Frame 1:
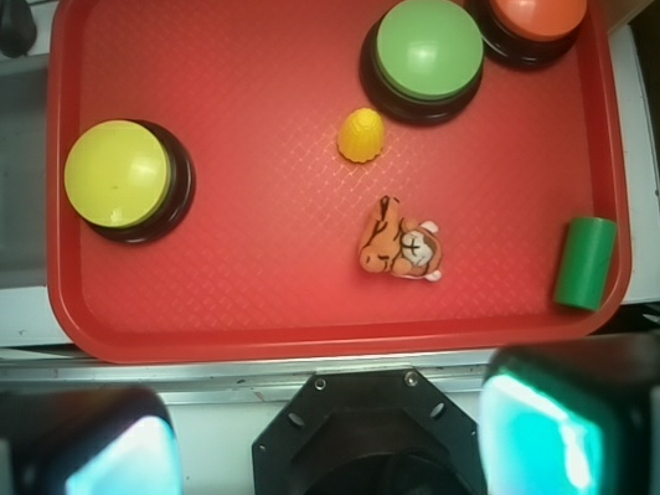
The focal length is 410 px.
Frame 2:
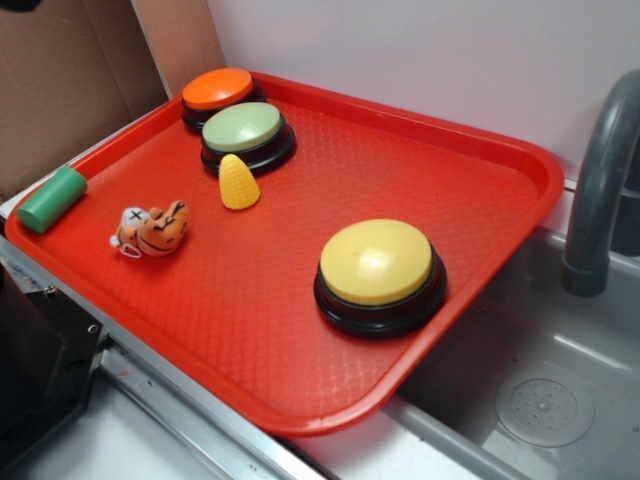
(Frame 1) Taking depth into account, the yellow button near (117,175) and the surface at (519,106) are 10.9 inches apart.
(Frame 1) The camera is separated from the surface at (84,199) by 10.0 inches.
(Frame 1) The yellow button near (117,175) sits 9.9 inches from the camera.
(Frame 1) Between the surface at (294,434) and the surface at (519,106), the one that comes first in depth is the surface at (294,434).
